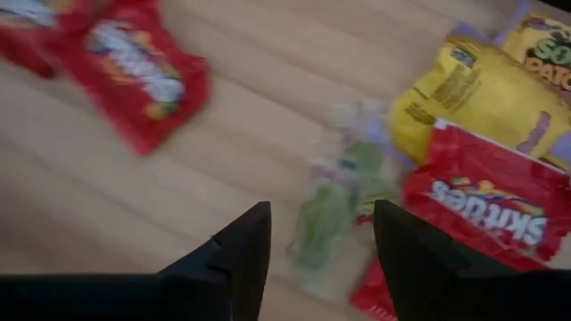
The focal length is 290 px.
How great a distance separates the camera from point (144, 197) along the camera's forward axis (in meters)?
0.165

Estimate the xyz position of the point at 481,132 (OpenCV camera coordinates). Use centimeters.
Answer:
(9.9, -1.5, 14.6)

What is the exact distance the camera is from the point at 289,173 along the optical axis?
16.4 cm

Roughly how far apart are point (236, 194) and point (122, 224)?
67mm

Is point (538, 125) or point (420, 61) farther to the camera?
point (420, 61)

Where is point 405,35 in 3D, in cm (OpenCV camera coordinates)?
(7.2, -7.7, 17.5)

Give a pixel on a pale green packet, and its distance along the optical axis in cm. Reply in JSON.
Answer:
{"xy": [335, 214], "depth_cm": 16.0}

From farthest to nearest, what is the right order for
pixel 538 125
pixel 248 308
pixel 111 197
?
pixel 111 197 → pixel 538 125 → pixel 248 308

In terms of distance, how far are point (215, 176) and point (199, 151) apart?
0.059ft

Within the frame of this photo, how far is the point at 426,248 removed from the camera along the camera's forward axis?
6.7 cm

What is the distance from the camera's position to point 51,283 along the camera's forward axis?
0.118 feet

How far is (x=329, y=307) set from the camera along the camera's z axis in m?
0.153

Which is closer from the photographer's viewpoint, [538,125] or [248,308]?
[248,308]

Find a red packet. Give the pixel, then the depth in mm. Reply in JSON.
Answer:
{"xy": [473, 201], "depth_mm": 144}

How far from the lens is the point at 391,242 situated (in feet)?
0.280

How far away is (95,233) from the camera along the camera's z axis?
0.163 metres

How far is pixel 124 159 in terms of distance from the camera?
0.168 m

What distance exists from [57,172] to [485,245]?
23.6 cm

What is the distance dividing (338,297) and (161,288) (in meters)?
0.138
